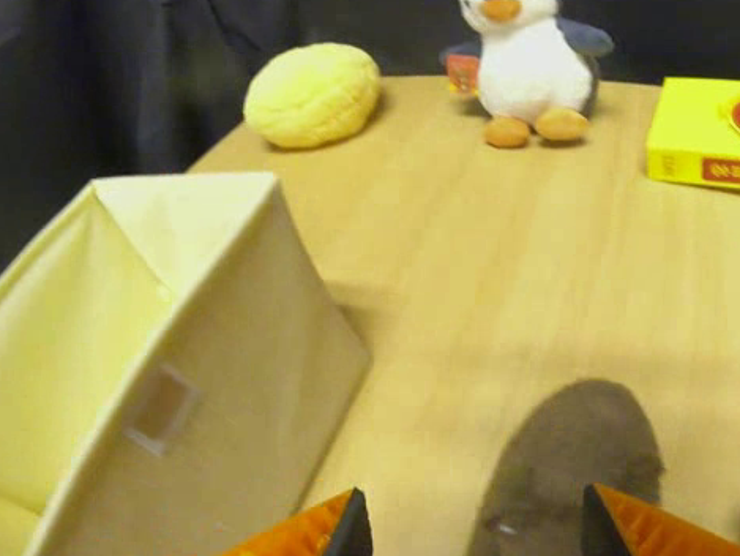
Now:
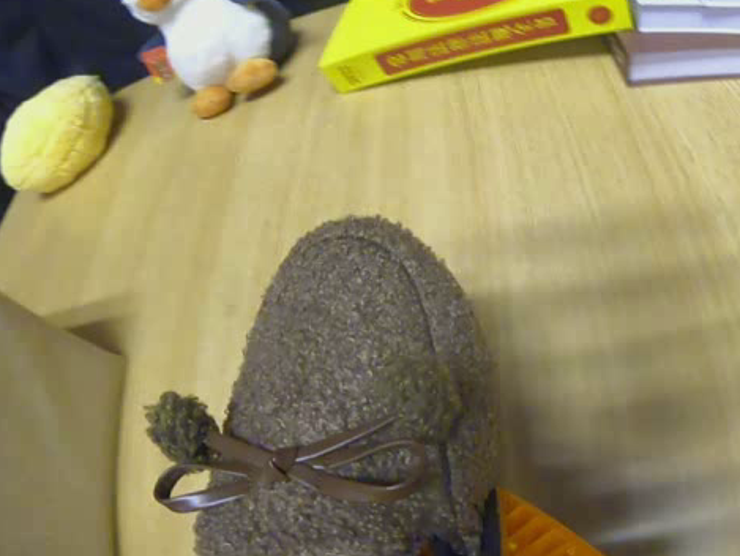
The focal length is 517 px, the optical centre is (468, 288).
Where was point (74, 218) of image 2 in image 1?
[314, 186]
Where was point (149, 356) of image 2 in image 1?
[404, 365]
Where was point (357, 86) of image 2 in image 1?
[670, 178]
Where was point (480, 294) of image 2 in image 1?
out of view
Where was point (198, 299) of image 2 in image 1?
[475, 331]
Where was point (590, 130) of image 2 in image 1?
out of view
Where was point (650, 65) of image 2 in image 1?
out of view
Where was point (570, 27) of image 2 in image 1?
out of view
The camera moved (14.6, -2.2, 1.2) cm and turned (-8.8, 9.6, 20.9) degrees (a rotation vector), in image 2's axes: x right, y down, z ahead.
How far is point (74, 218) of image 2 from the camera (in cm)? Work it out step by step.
Same point in image 1: (314, 186)
Lens distortion: too large to triangulate
Depth by eye ~ 45.4 cm
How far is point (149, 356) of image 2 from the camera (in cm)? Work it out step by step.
Same point in image 1: (404, 365)
Lens distortion: too large to triangulate
Depth by eye ~ 32.9 cm
